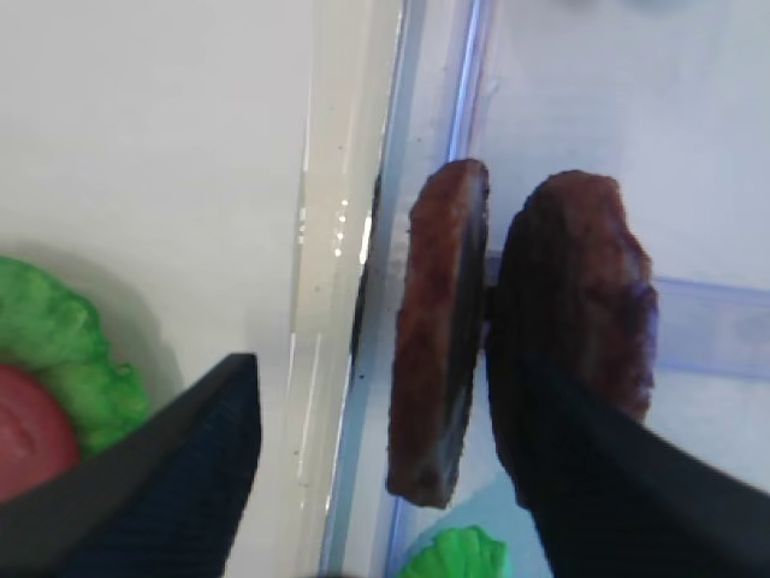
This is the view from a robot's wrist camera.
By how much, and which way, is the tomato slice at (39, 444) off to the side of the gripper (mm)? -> Left 104 millimeters.
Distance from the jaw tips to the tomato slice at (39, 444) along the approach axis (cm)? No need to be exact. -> About 4 centimeters.
